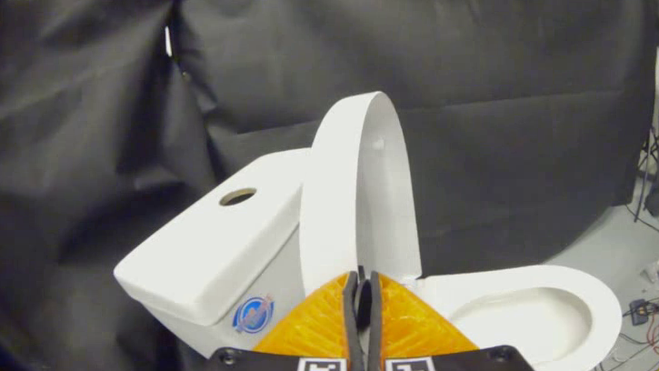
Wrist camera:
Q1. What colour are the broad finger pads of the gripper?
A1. Orange

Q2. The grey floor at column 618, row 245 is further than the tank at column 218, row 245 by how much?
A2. about 46.7 centimetres

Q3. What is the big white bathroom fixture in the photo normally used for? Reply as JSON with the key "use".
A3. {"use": "disposing of human waste by flushing it away"}

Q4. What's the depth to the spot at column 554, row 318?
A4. about 36.1 centimetres

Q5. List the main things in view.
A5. Toilet, dark sheet backdrop, gripper fingers, floor, cables

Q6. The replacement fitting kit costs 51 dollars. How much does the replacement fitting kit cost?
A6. The replacement fitting kit costs 51 dollars.

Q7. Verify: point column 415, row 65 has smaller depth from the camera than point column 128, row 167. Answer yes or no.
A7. no

